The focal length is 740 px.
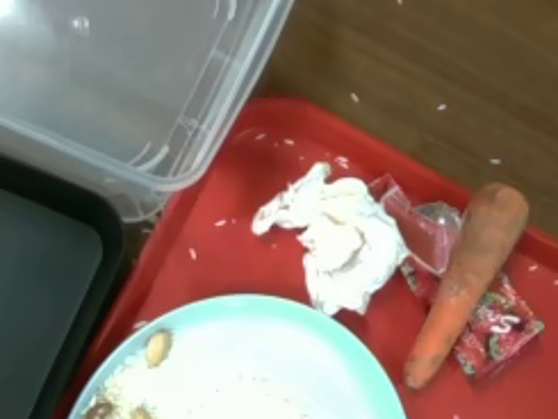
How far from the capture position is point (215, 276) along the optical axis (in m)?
0.421

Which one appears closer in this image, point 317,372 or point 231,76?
point 231,76

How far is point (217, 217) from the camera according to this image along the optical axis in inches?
16.84

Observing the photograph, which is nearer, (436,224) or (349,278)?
(349,278)

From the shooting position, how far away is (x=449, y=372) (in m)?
0.443

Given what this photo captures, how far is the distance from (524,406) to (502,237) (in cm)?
10.9

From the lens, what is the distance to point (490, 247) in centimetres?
42.3

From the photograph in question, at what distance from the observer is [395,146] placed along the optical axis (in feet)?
1.531

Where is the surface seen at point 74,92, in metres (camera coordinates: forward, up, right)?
(0.426, 0.067, -0.115)

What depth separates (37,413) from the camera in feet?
1.244

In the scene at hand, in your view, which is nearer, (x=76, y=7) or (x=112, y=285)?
(x=112, y=285)

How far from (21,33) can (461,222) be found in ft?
0.924

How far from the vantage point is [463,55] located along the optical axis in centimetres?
49.2

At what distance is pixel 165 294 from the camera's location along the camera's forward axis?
0.413 meters

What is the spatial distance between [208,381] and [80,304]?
0.256 feet

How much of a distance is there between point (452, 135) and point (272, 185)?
0.421 ft

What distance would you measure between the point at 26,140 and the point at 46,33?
0.390 ft

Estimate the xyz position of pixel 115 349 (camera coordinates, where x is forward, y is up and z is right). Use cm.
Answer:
(38.8, -6.9, -8.1)

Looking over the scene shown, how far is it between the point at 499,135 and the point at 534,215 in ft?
0.190

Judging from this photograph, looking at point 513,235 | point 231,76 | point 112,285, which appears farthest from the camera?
point 513,235

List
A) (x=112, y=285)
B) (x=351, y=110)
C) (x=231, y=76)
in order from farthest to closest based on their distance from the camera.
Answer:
(x=351, y=110), (x=112, y=285), (x=231, y=76)

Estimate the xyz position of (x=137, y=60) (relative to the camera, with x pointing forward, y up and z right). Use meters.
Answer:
(0.437, 0.088, -0.082)

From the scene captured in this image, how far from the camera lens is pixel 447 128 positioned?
1.570 ft
